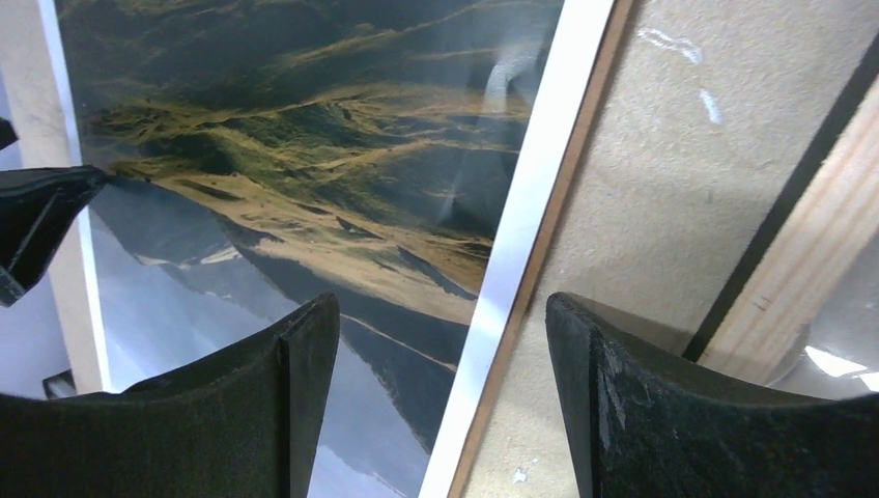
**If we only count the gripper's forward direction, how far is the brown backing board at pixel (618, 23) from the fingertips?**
~0.04 m

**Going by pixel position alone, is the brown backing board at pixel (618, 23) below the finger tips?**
no

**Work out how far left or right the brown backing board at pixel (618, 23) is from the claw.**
0.05 m right

